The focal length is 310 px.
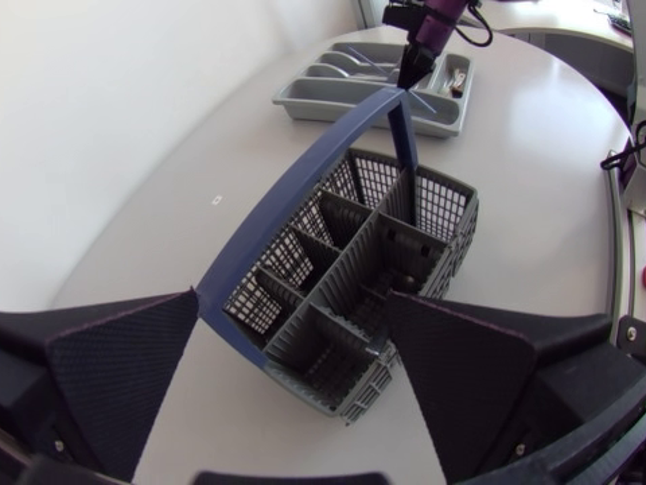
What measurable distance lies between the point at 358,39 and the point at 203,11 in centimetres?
45.4

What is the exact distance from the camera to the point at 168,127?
63.8 cm

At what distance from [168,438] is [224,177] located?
17.76 inches

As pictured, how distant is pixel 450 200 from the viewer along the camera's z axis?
277mm

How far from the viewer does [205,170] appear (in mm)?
571

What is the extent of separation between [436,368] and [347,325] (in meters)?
0.150

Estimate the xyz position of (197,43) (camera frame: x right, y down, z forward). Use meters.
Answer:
(-0.309, -0.502, 0.605)

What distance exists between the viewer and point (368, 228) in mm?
260

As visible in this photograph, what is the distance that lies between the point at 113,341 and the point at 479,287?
34.6 centimetres

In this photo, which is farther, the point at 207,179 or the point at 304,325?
the point at 207,179

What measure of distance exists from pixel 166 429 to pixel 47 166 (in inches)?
21.40

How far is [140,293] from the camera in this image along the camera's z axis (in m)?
0.436

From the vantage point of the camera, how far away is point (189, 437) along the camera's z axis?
292 mm

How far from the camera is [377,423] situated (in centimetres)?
26.7

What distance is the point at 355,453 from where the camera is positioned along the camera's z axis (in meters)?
0.254

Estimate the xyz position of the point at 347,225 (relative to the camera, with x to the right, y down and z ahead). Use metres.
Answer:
(0.026, -0.017, 0.313)

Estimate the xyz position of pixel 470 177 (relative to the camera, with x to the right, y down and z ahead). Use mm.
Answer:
(214, -89, 397)

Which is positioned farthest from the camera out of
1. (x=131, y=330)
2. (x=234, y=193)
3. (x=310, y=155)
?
(x=234, y=193)

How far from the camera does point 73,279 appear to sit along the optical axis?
1.662ft

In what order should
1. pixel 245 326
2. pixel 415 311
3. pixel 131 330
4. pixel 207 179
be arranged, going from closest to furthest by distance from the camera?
pixel 131 330 < pixel 415 311 < pixel 245 326 < pixel 207 179

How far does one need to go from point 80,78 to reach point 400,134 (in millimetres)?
627

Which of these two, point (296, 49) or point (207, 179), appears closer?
point (207, 179)

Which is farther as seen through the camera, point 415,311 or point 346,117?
point 346,117
